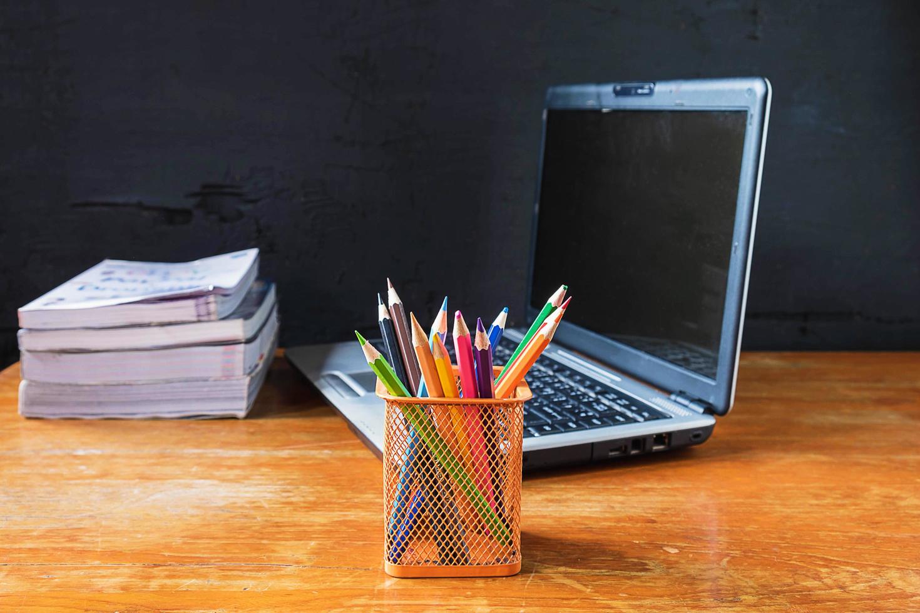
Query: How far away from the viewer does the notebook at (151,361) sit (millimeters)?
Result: 1062 mm.
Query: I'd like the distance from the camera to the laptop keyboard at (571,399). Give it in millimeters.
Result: 1017 mm.
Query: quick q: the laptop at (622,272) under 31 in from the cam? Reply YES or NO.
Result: NO.
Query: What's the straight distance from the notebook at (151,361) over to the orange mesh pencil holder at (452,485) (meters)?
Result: 0.358 m.
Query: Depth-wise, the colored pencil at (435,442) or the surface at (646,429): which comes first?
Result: The colored pencil at (435,442).
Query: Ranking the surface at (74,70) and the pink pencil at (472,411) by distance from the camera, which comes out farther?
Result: The surface at (74,70).
